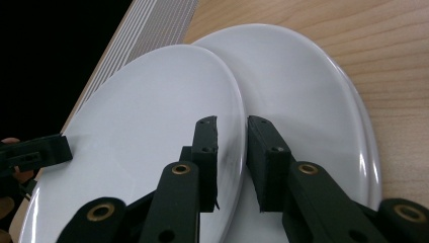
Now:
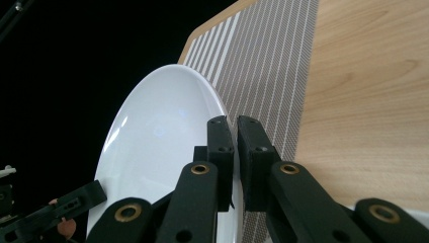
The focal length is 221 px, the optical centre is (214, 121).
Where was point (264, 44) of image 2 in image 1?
out of view
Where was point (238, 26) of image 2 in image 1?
out of view
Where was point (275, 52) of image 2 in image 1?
out of view
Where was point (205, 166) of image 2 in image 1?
on the gripper
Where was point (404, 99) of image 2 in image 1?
out of view
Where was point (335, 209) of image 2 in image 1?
on the gripper
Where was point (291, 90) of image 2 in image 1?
[189, 10]
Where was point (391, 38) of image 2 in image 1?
out of view
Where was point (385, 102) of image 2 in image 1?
out of view
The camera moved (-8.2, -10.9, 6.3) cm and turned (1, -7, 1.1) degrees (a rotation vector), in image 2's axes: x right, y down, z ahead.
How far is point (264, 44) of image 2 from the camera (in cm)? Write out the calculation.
Match in image 1: out of view, so can't triangulate
Depth ~ 30.4 cm
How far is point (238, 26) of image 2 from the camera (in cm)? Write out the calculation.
Match in image 1: out of view, so can't triangulate
Depth ~ 38.3 cm
